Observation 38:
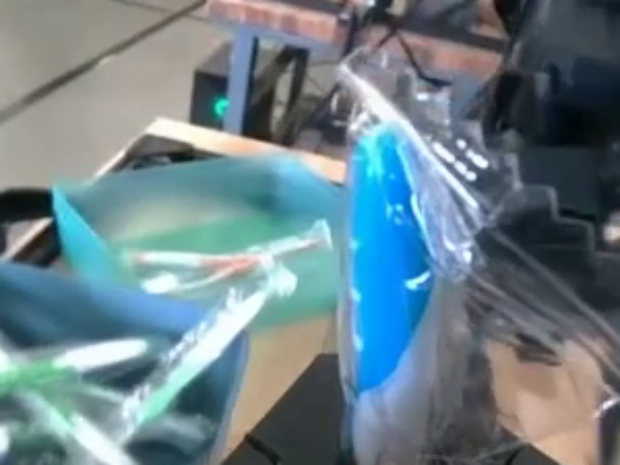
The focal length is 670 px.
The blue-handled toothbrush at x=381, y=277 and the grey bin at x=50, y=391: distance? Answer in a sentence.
It comes to 0.345 meters.
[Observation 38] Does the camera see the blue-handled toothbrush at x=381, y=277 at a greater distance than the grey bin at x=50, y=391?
No
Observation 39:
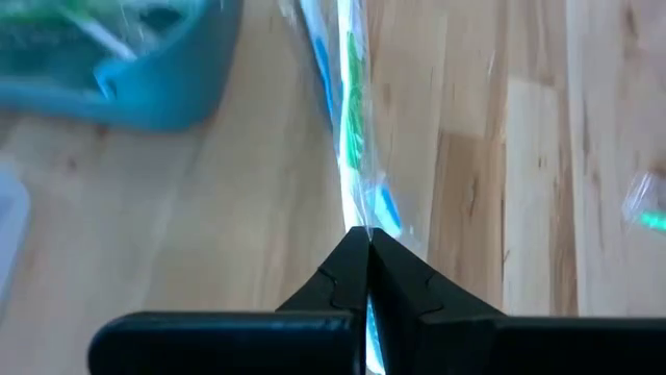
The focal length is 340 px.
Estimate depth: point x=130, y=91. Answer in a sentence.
It's roughly 0.123 meters from the lens.
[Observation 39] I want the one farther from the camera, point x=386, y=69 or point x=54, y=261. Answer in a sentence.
Point x=386, y=69 is farther.
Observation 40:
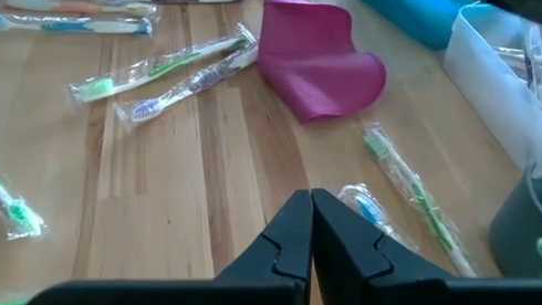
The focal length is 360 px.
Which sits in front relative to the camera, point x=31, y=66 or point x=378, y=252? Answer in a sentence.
That would be point x=378, y=252.
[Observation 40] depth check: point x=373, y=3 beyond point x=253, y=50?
Yes
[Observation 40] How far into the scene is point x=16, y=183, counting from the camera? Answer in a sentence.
Point x=16, y=183 sits about 0.297 meters away.
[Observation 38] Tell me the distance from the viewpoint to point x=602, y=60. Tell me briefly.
0.332 meters, roughly.
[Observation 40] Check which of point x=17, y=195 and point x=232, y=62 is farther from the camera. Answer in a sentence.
Point x=232, y=62 is more distant.
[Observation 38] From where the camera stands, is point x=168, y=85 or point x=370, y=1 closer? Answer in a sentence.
I'd say point x=370, y=1.
